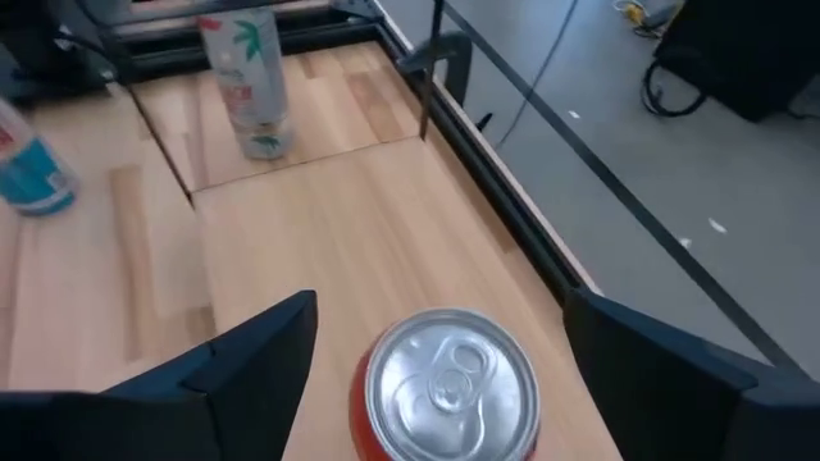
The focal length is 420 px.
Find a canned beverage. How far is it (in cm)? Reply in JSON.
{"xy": [240, 36], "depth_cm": 30.8}
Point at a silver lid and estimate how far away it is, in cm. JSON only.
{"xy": [451, 388], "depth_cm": 14.2}
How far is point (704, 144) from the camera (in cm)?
181.4
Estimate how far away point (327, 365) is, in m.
0.25
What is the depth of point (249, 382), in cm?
6.9
